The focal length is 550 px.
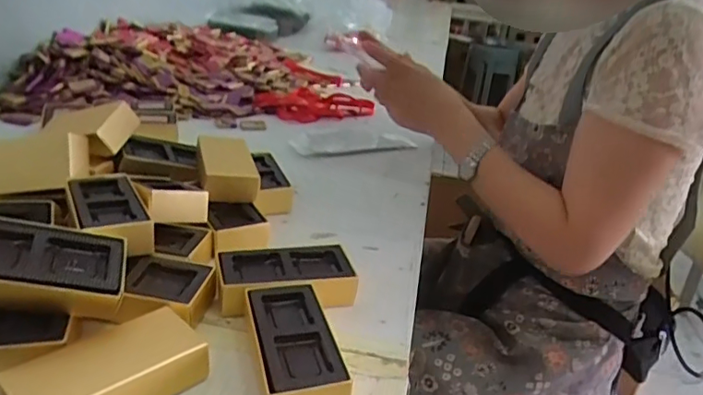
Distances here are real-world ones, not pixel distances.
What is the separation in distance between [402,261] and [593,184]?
0.723 feet

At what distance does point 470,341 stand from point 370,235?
24.5 cm

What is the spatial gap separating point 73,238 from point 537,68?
0.609 m

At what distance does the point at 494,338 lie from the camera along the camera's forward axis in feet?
2.409

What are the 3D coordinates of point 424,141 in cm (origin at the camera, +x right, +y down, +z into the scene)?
(11.3, -8.6, 84.4)

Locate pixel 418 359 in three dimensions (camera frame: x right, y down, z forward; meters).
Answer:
(0.086, 0.209, 0.709)

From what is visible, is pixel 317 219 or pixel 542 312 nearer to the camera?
pixel 317 219

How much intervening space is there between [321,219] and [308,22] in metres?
1.375

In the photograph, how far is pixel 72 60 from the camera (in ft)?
3.107

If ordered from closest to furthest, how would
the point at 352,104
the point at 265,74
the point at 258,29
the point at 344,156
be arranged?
the point at 344,156, the point at 352,104, the point at 265,74, the point at 258,29

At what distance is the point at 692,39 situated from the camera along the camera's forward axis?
51.7cm

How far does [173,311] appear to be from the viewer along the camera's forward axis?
404mm

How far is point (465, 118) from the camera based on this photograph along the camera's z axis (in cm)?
74.1

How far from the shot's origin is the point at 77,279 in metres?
0.381

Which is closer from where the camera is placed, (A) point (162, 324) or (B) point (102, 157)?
(A) point (162, 324)

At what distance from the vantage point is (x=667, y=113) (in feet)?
1.724

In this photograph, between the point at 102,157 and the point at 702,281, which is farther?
the point at 702,281

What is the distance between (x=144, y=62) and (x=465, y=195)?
0.632 meters

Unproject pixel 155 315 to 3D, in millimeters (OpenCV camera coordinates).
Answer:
(-142, 85, 398)

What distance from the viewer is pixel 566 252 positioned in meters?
0.614

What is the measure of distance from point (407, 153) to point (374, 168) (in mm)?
117

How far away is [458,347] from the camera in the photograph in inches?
28.36

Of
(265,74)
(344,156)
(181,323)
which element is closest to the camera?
(181,323)
